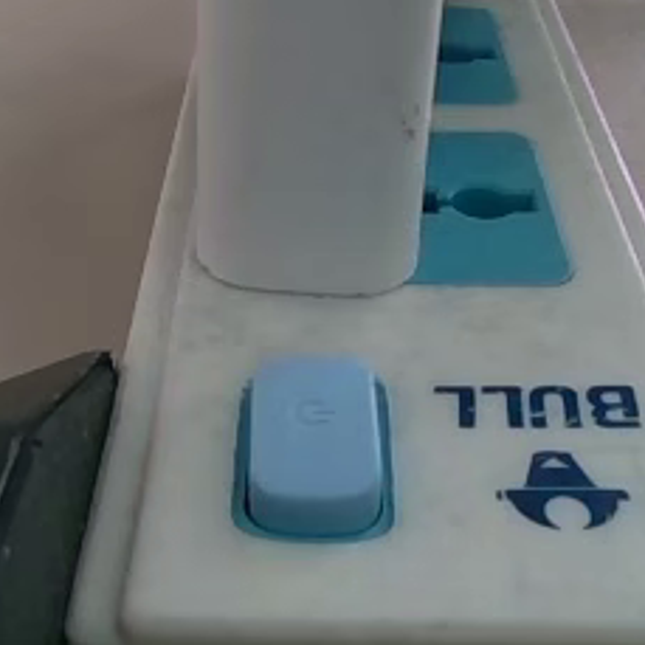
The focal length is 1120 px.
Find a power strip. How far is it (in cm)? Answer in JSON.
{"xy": [539, 474], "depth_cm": 9.5}
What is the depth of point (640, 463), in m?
0.096
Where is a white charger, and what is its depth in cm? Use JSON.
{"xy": [314, 21], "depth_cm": 9.8}
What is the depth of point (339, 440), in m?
0.093
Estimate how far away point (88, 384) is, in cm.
9.8
